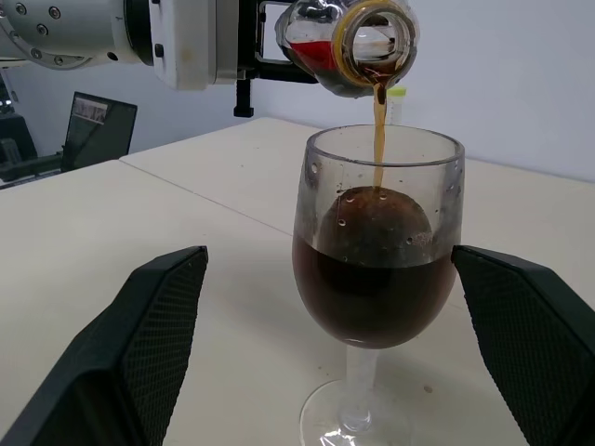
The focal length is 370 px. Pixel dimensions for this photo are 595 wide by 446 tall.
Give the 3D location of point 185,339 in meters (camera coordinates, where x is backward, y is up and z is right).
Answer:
(-0.085, -0.028, -0.025)

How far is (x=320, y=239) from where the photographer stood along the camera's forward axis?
0.446 ft

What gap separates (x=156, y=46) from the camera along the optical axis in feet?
0.500

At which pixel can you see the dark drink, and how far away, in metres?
(362, 289), 0.130 metres

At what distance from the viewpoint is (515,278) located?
0.073m

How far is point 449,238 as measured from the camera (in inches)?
5.19

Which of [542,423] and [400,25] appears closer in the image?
[542,423]

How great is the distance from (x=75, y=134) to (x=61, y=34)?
0.899 metres

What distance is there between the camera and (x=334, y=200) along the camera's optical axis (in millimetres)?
130

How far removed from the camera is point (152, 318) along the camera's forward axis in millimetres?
66

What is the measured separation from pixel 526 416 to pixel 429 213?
6.7 cm

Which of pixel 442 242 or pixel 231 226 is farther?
pixel 231 226

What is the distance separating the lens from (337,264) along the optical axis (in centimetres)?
13.2

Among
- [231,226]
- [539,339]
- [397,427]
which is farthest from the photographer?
[231,226]

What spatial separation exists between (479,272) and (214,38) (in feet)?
0.424

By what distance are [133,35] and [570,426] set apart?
22.6 cm

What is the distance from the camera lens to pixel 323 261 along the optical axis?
0.136 metres

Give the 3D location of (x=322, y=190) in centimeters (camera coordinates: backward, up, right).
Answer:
(-13.3, 1.1, 1.1)
